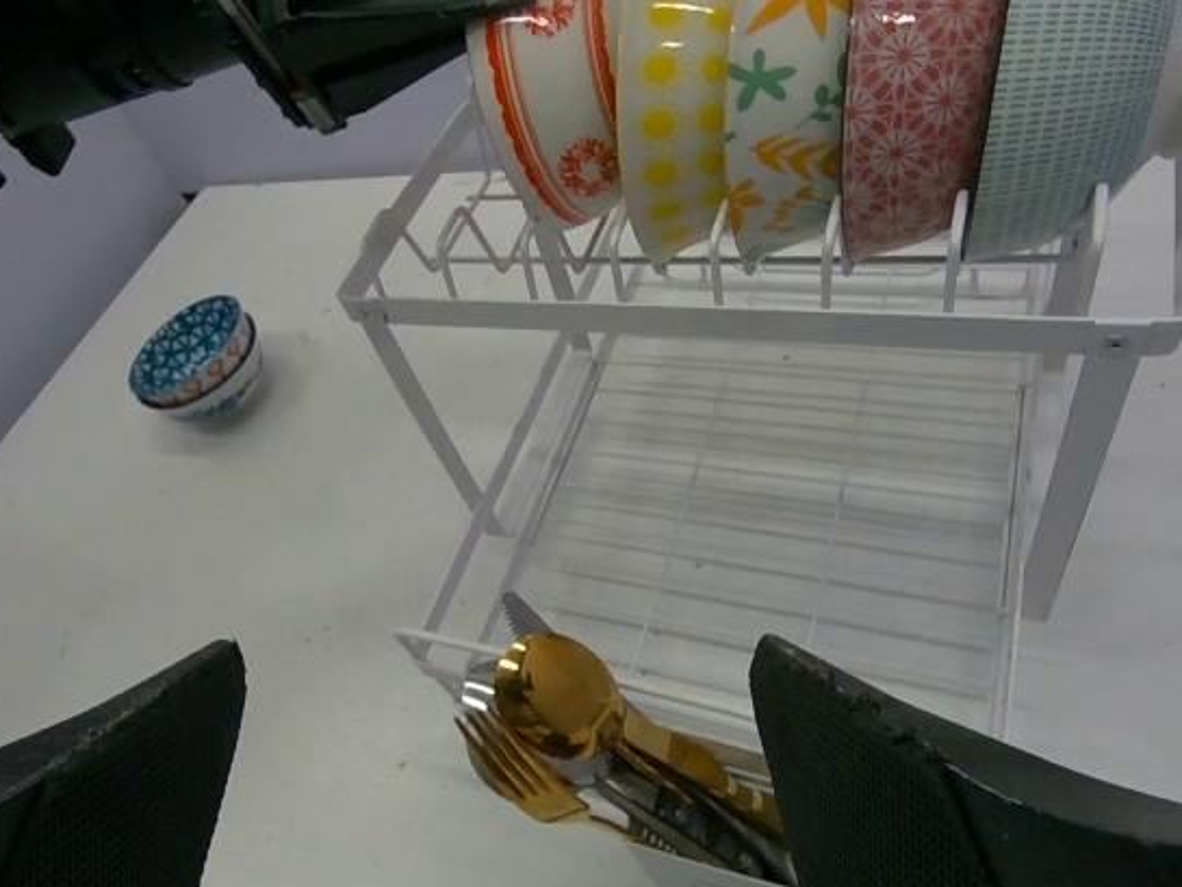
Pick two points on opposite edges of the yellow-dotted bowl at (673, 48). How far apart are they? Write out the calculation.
Actual size ≈ 3.3 cm
Opposite edges: (616, 128), (722, 132)
Size in the image = √((722 - 616)² + (132 - 128)²) = 106 px
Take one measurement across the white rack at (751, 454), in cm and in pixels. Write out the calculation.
Actual size ≈ 28.1 cm
Opposite edges: (403, 401), (1092, 488)
Size in the image = √((1092 - 403)² + (488 - 401)²) = 694 px
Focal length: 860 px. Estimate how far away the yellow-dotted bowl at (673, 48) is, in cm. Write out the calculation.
Depth = focal length · actual size / size in the image = 860 · 3.3 / 106 = 26.8 cm
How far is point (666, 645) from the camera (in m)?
0.502
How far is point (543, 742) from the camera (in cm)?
29.8
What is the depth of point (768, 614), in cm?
49.3
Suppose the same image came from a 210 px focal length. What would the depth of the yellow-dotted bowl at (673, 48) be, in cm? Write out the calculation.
Depth = focal length · actual size / size in the image = 210 · 3.3 / 106 = 6.5 cm
